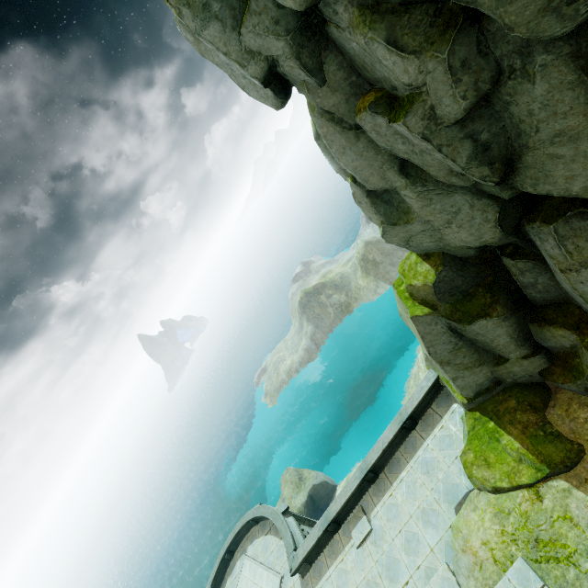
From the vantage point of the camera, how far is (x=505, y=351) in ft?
38.2

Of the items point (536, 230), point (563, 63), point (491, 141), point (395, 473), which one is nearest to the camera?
point (563, 63)

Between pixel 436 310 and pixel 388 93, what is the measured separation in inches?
330

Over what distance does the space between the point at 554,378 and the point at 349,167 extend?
431 inches

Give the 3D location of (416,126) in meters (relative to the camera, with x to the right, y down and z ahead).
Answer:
(2.42, -3.31, 5.81)

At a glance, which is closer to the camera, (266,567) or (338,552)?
(338,552)

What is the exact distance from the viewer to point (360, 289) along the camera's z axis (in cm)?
4856

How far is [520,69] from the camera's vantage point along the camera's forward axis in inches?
188

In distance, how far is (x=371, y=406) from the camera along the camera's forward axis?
38.4 metres

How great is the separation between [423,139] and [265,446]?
58444mm

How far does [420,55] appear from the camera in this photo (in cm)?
490

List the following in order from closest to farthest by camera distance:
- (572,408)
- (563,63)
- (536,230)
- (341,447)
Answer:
1. (563,63)
2. (536,230)
3. (572,408)
4. (341,447)

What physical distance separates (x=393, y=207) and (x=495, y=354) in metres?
7.87

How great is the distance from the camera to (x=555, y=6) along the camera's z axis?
3.59m

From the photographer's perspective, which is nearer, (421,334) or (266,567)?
(421,334)

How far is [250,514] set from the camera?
23.3 metres

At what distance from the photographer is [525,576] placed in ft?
30.2

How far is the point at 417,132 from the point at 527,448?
1181cm

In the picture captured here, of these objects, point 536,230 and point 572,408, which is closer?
point 536,230

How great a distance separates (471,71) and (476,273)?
28.0 feet

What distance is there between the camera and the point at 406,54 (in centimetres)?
496

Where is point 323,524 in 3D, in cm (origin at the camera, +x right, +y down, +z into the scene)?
(171, 1315, 1680)

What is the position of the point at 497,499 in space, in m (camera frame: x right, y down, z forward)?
(7.64, 7.70, 11.03)
